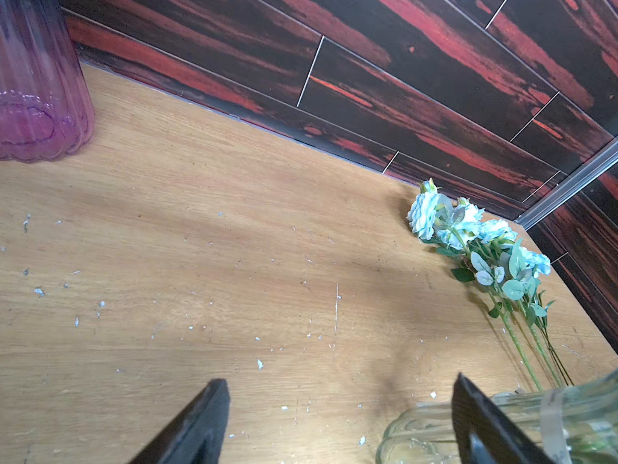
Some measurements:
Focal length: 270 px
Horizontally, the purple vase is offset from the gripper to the left.
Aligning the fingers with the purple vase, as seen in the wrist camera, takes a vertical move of 8.2 cm up.
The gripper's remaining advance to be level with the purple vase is 17.6 cm.
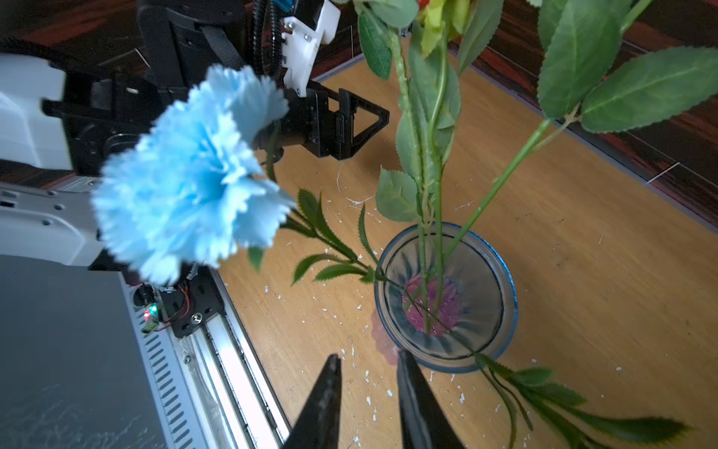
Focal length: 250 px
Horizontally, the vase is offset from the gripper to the right.
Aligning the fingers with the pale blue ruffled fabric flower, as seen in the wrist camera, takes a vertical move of 6.9 cm up.
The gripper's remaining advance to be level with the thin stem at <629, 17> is 9.1 cm.
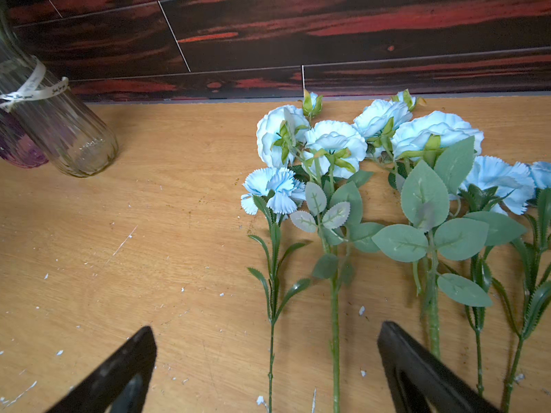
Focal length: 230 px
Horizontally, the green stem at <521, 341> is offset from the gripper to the right.
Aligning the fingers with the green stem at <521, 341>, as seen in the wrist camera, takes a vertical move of 7.8 cm down.
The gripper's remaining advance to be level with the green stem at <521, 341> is 5.3 cm.
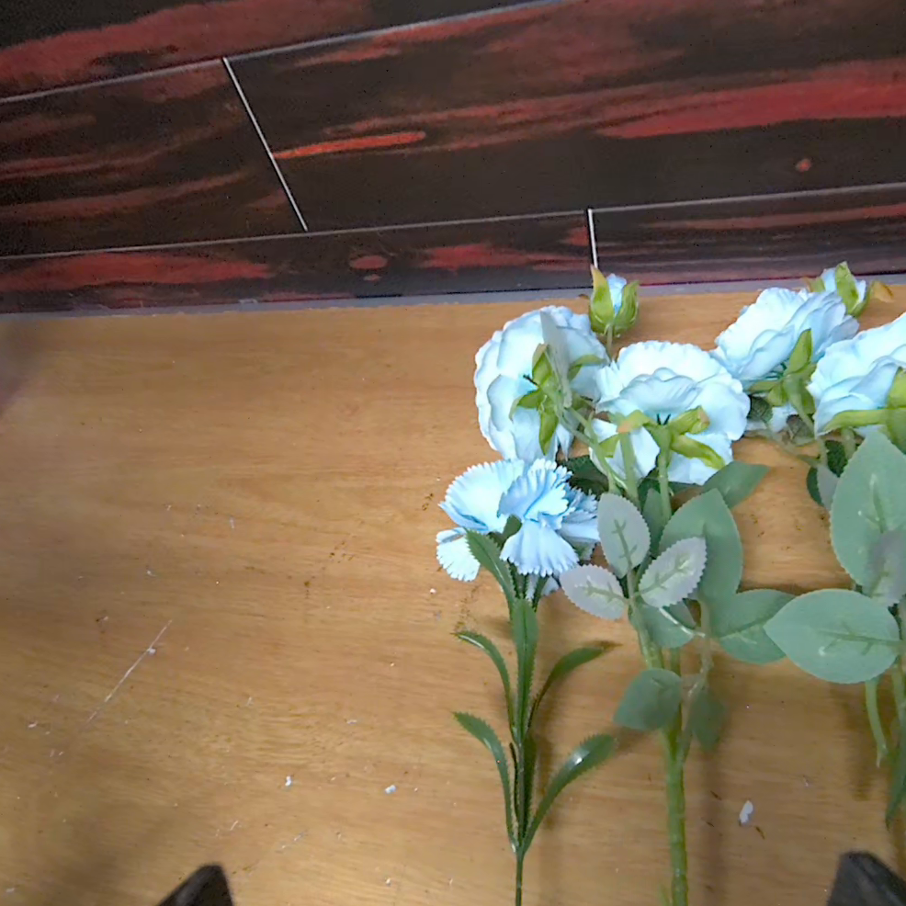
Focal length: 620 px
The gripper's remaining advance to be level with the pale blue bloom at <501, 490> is 18.0 cm.
